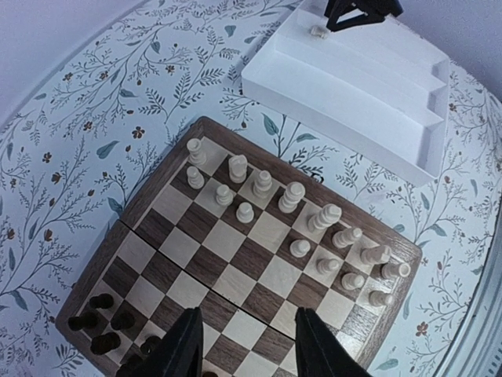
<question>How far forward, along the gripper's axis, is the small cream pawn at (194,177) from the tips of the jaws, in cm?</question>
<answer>15 centimetres.</answer>
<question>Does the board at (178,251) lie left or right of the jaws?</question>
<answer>Left.</answer>
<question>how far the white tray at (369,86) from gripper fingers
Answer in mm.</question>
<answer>339 millimetres.</answer>
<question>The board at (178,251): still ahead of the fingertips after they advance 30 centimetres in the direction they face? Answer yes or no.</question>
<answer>No.</answer>
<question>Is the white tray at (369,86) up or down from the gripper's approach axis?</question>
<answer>Up.</answer>
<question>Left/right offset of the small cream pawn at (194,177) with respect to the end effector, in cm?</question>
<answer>Left by 5 centimetres.</answer>
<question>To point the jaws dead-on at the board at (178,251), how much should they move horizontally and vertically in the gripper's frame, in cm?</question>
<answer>Left by 7 centimetres, down by 7 centimetres.</answer>
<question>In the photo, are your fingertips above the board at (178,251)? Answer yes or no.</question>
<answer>No.</answer>
